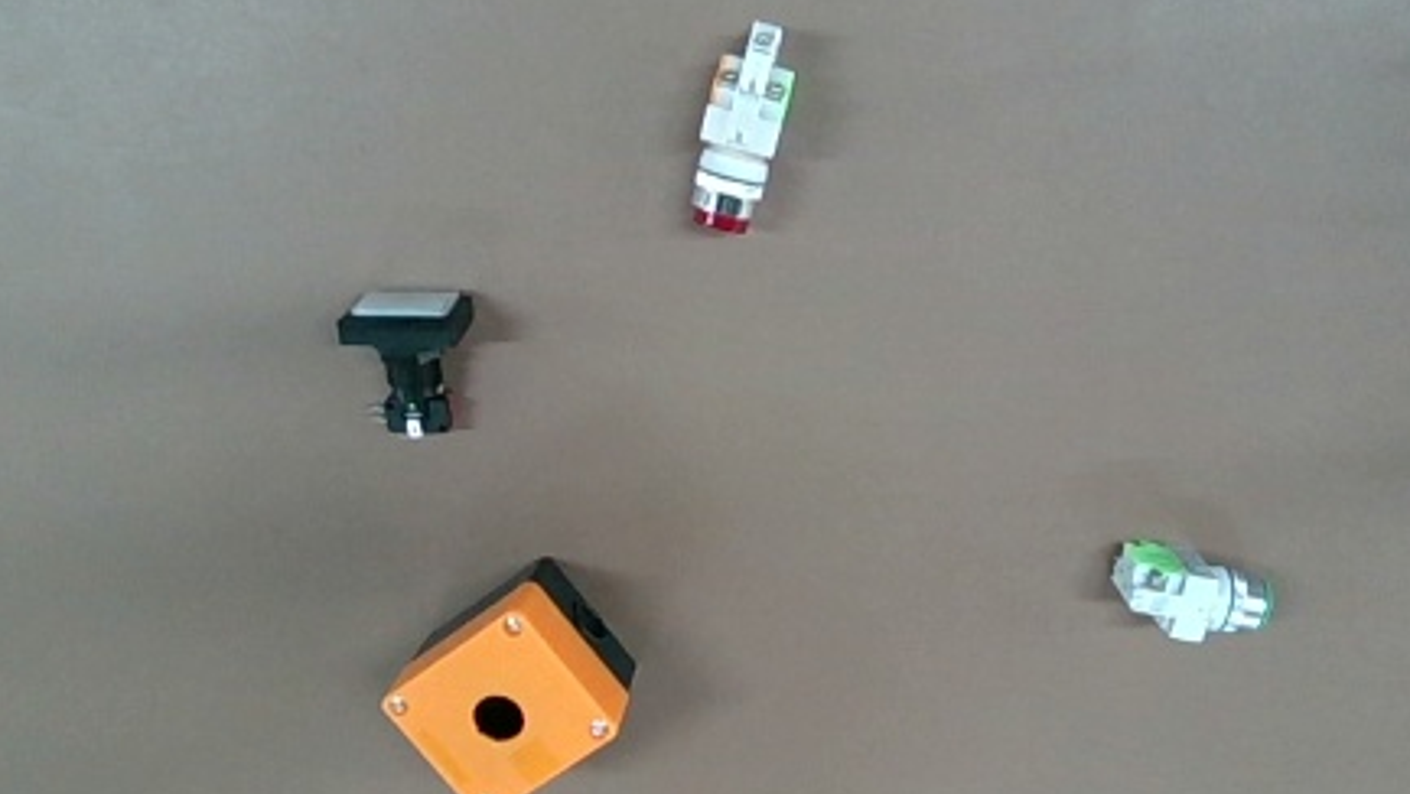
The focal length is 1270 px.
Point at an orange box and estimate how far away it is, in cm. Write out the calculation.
Pixel: (516, 691)
Opposite edges: (428, 759), (605, 626)
Span in the image = √((605 − 428)² + (759 − 626)²) = 221 px
True span ≈ 9.6 cm
Depth = focal length × true span / span in the image = 1270 × 9.6 / 221 = 55.2 cm
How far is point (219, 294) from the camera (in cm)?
55.8
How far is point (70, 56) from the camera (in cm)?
53.3
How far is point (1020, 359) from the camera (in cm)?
55.0
